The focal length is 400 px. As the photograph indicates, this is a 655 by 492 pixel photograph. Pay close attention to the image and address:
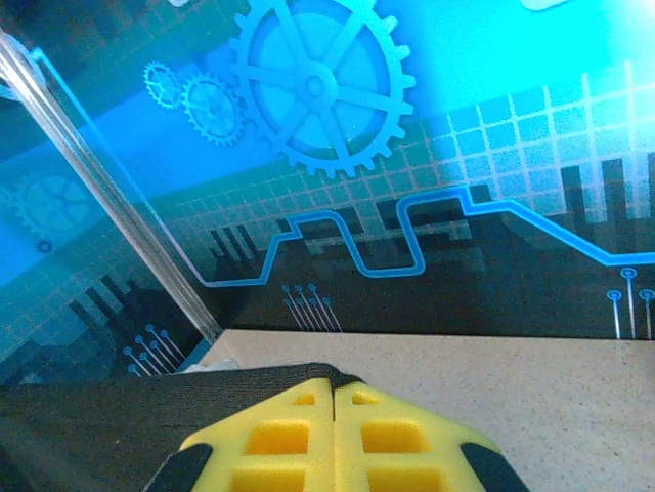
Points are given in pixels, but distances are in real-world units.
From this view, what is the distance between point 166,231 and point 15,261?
0.29m

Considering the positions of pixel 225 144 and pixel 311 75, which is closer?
pixel 311 75

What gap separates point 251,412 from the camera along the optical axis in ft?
0.24

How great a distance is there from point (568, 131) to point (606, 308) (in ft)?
0.91

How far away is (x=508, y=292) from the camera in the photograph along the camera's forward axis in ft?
2.07

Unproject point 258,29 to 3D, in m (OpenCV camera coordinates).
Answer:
(-0.097, -0.305, 0.549)

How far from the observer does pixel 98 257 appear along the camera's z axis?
2.961ft

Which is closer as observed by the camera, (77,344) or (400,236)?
(400,236)

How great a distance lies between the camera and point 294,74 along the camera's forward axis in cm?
56.9

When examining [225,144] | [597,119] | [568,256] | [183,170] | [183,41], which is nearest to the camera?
[597,119]

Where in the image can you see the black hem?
(123, 410)

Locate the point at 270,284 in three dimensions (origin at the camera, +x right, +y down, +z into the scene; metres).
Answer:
(-0.130, 0.076, 0.893)

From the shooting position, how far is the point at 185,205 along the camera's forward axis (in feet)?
2.81

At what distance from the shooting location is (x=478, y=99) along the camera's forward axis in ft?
1.59

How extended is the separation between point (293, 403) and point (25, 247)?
0.93m

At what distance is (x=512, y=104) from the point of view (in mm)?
470

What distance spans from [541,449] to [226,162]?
660 millimetres

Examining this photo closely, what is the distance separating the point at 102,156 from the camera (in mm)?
870
